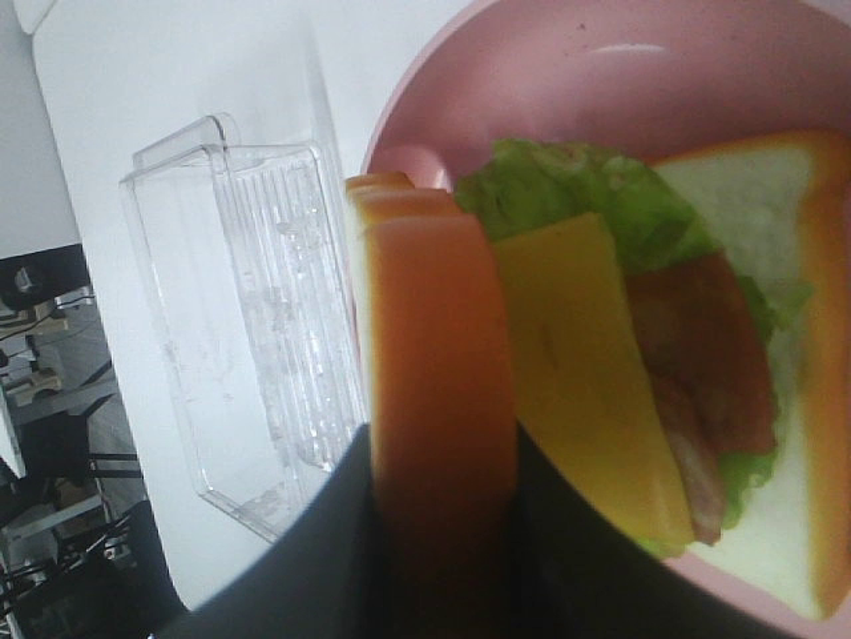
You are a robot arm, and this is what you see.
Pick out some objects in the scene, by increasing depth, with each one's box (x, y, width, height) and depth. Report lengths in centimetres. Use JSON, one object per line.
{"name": "yellow cheese slice", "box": [495, 214, 198, 330], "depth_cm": 16.4}
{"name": "pink plate", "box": [366, 0, 485, 639], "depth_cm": 16.5}
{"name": "clear plastic container", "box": [122, 114, 244, 426], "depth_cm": 38.3}

